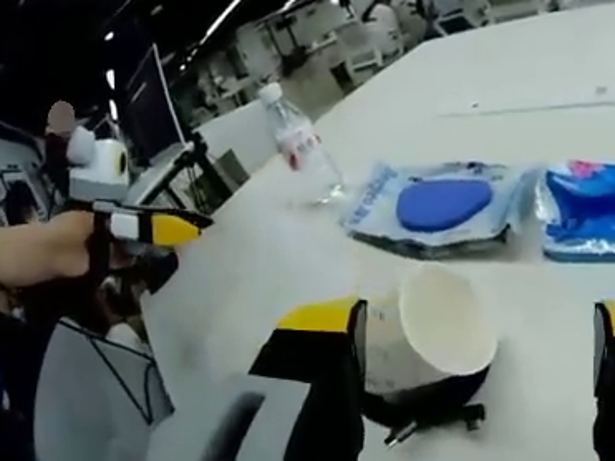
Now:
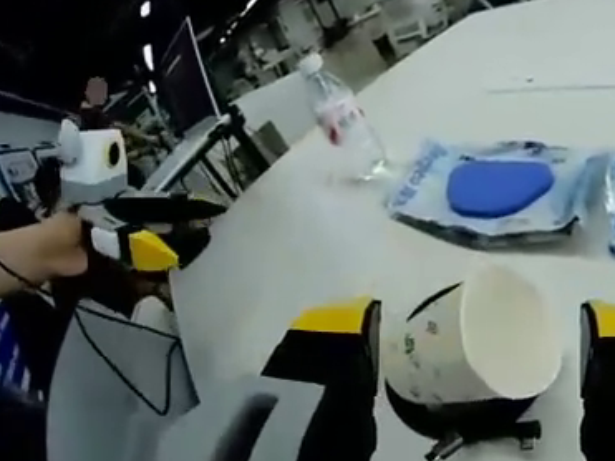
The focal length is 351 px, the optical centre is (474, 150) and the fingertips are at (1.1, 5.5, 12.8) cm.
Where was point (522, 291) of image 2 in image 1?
[456, 285]
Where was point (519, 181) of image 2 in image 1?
[462, 197]
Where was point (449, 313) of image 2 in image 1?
[391, 302]
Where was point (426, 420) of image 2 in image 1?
[385, 411]
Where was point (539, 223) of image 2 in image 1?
[478, 232]
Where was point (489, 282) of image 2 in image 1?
[426, 276]
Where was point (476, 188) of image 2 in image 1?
[423, 205]
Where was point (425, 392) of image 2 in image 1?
[380, 380]
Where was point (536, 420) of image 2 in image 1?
[480, 403]
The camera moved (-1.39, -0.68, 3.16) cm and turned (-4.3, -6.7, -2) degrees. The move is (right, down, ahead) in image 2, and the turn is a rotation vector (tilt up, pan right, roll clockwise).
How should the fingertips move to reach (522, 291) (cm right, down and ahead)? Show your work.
Match in image 1: (456, 285)
Lens distortion: small
Without the rotation = (456, 285) rotated by (4.3, 6.7, 2) degrees = (493, 256)
Parallax in y = 256 - 291 = -35 px
Pixels from centre = 256 - 150 = 106 px
Depth = (focal length * move down - pixels from centre * move ahead) / parallax = (351 * (-0.68) - 106 * 3.16) / (-35) = (-238.68 - 334.96) / (-35) = -573.64 / (-35) = 16.4 cm
Right of the camera ~ 2.4 cm
Down from the camera ~ 7.0 cm
From the fingertips = (right, down, depth) - fingertips = (2.4, 7.0, 16.4) - (1.1, 5.5, 12.8) = (1.3, 1.5, 3.6) cm
Between the fingers? no
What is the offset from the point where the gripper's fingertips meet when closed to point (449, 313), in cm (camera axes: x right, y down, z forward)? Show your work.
Match in image 1: (391, 302)
Lens distortion: large, but it mostly cancels out here
Without the rotation = (391, 302) rotated by (4.3, 6.7, 2) degrees = (431, 267)
Parallax in y = 267 - 313 = -46 px
Pixels from centre = 267 - 150 = 117 px
Depth = (focal length * move down - pixels from centre * move ahead) / parallax = (351 * (-0.68) - 117 * 3.16) / (-46) = (-238.68 - 369.72) / (-46) = -608.4 / (-46) = 13.2 cm
Right of the camera ~ -1.1 cm
Down from the camera ~ 6.7 cm
From the fingertips = (right, down, depth) - fingertips = (-1.1, 6.7, 13.2) - (1.1, 5.5, 12.8) = (-2.2, 1.2, 0.4) cm
Between the fingers? maybe
